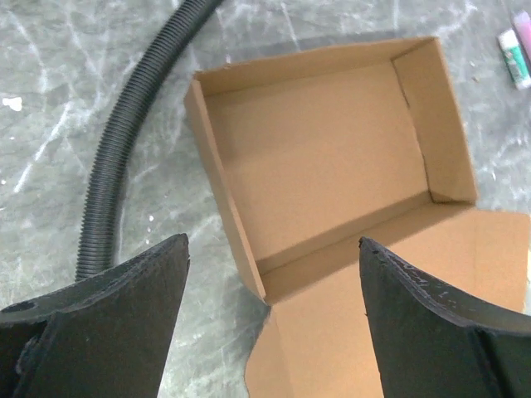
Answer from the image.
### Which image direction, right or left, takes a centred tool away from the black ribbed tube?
right

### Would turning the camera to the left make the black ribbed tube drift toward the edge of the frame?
no

